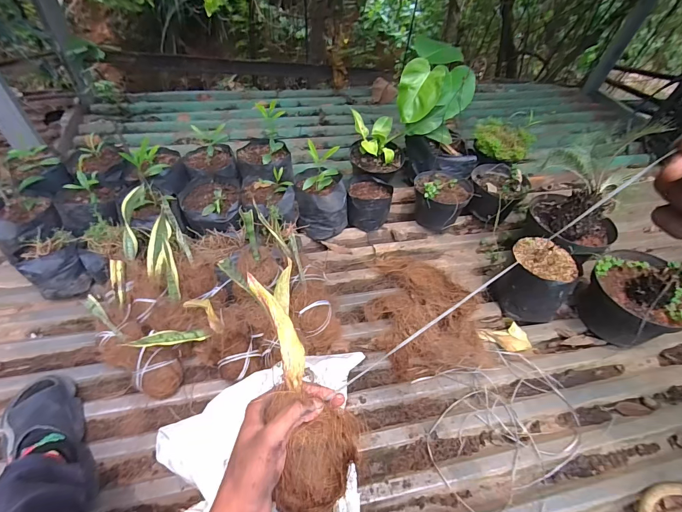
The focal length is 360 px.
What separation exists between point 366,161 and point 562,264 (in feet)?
1.97

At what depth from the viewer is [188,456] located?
0.63 meters

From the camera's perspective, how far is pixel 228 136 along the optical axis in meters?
1.31

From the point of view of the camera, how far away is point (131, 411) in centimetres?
70.5

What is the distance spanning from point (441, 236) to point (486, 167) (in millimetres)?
267

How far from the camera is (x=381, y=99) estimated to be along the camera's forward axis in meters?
1.59

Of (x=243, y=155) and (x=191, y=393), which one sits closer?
(x=191, y=393)

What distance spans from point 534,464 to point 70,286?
1.07 m

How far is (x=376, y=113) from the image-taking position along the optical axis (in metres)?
1.51

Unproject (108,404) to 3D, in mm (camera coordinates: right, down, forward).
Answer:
(-456, 290, 699)

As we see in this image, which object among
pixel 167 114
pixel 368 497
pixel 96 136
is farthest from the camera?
pixel 167 114

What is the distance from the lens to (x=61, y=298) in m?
0.85

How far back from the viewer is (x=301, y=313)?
2.498 feet

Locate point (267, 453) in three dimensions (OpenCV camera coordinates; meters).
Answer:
(-0.061, 0.164, 0.297)

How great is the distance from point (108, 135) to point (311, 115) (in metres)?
0.75

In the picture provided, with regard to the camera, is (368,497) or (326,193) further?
(326,193)

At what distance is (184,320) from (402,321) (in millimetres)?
462

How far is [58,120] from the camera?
134.2cm

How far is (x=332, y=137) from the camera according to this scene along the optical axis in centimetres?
135.9

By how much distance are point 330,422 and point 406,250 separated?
2.413ft

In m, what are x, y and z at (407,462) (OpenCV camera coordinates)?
(0.126, 0.391, 0.677)

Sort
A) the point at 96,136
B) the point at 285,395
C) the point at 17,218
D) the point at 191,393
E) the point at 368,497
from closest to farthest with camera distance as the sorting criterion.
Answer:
1. the point at 285,395
2. the point at 368,497
3. the point at 191,393
4. the point at 17,218
5. the point at 96,136

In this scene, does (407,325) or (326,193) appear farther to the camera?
(326,193)
